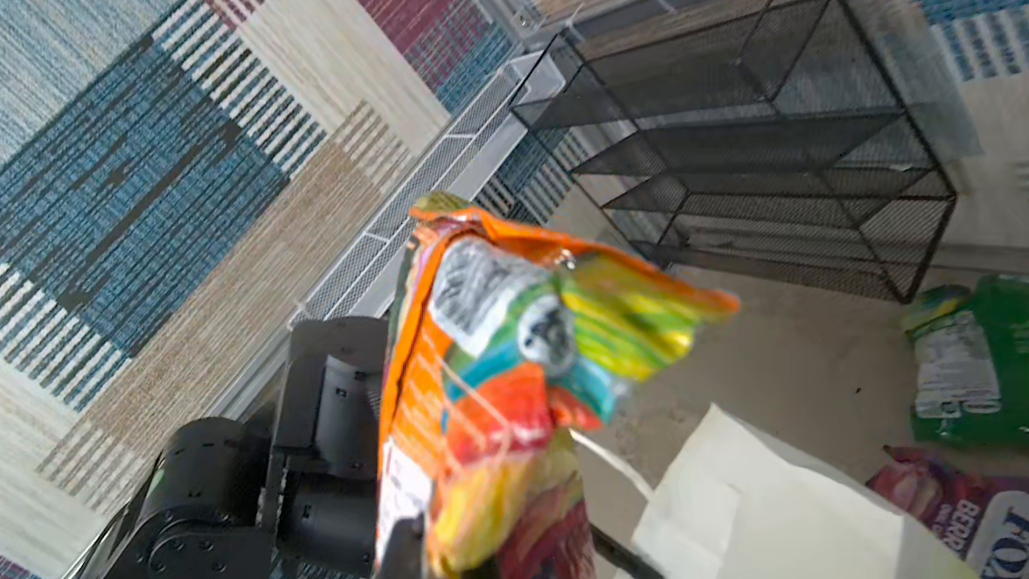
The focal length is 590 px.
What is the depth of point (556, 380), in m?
0.076
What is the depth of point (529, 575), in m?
0.084
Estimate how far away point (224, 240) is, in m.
0.686
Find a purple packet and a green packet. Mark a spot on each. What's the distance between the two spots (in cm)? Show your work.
Purple packet: at (1012, 521), depth ≈ 41.6 cm
Green packet: at (1018, 383), depth ≈ 47.8 cm
Difference in the image plane ≈ 9.9 cm
Depth difference = 47.8 - 41.6 = 6.2 cm
Total distance = √(difference in the image plane² + depth difference²) = √(9.9² + 6.2²) = 11.7 cm
